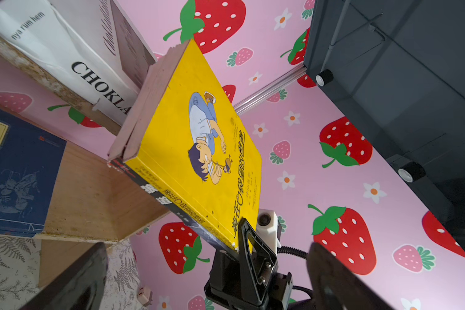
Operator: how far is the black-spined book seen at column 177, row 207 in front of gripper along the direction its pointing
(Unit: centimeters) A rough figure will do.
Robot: 6 centimeters
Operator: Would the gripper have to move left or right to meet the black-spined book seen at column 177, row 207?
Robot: left
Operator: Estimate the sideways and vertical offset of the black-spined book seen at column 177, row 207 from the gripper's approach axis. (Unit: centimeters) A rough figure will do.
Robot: left by 2 centimeters and down by 4 centimeters
